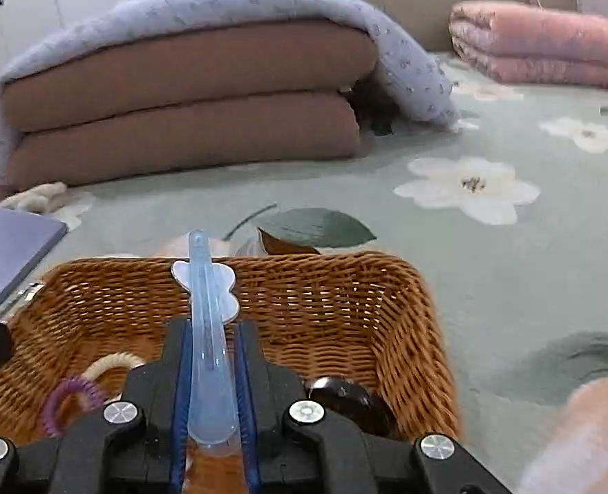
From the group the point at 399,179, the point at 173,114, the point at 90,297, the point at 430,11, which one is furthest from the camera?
the point at 430,11

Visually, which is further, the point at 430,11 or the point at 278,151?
the point at 430,11

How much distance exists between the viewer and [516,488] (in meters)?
0.195

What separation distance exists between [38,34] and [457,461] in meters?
2.043

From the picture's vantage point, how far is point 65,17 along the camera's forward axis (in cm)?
158.7

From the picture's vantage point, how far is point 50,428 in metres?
0.218

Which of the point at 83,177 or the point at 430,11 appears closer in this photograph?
the point at 83,177

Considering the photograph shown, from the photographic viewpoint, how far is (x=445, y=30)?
1429 millimetres

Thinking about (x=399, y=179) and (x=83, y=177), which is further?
(x=83, y=177)

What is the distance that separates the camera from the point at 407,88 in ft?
2.092

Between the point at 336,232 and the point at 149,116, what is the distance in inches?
14.19

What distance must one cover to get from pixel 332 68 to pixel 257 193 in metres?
0.226

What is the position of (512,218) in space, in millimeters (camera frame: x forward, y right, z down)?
(441, 239, -28)

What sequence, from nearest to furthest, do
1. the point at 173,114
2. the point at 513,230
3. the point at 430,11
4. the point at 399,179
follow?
the point at 513,230 < the point at 399,179 < the point at 173,114 < the point at 430,11

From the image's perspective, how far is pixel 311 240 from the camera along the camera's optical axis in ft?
1.444

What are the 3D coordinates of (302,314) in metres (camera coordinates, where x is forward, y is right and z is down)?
(0.303, 0.000, 0.048)

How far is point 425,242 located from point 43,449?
39.5 cm

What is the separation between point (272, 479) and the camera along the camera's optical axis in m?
0.071

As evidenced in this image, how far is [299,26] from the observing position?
22.38 inches

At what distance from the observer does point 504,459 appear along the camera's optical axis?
21.4 centimetres

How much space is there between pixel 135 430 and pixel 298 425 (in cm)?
3.2

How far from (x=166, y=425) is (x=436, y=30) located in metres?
1.697

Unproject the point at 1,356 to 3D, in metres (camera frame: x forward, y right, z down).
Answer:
(0.119, -0.105, 0.042)
